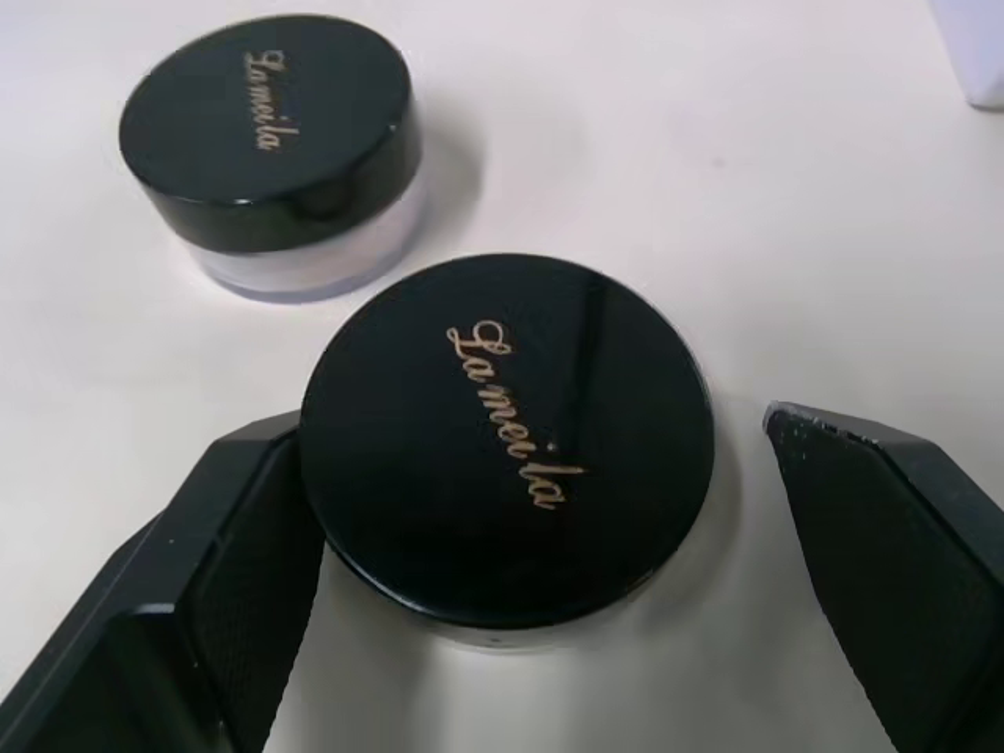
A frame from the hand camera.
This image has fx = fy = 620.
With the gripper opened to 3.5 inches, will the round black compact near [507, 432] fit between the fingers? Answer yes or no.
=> yes
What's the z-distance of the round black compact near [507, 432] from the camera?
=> ~3.0 inches
